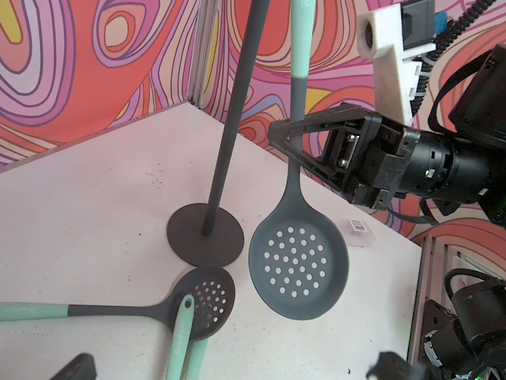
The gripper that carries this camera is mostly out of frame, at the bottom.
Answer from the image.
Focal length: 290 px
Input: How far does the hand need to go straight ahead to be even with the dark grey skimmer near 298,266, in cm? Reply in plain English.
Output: Moving straight along its axis, the tool tip reaches the level of the dark grey skimmer near 298,266 after 17.2 centimeters.
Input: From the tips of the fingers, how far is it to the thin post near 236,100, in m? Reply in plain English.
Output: The thin post near 236,100 lies roughly 0.308 meters from the fingertips.
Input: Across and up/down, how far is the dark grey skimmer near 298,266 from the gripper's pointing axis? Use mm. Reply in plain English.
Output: In the gripper frame, pointing the fingers straight at the dark grey skimmer near 298,266 calls for a shift of 64 millimeters to the right and 93 millimeters down.
